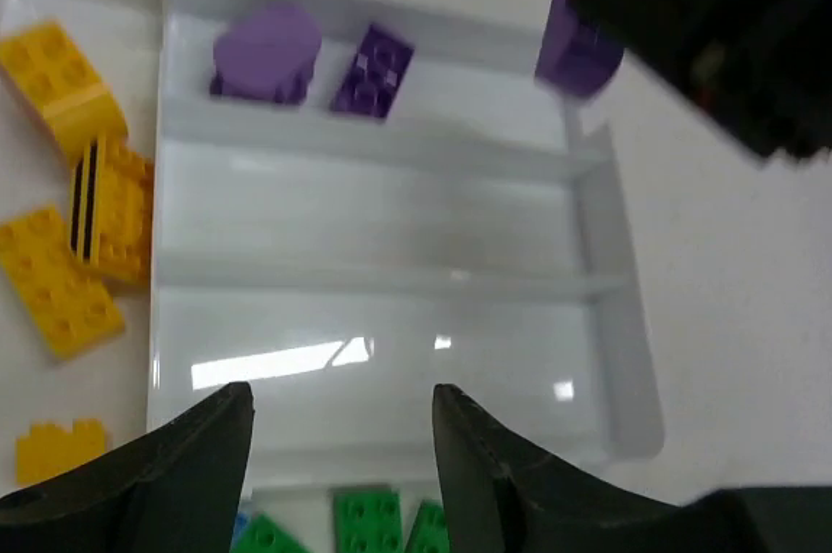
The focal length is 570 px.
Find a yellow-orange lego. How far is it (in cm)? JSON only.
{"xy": [70, 304], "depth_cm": 24.5}
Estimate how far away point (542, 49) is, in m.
0.25
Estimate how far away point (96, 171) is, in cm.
24.7
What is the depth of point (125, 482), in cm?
8.2
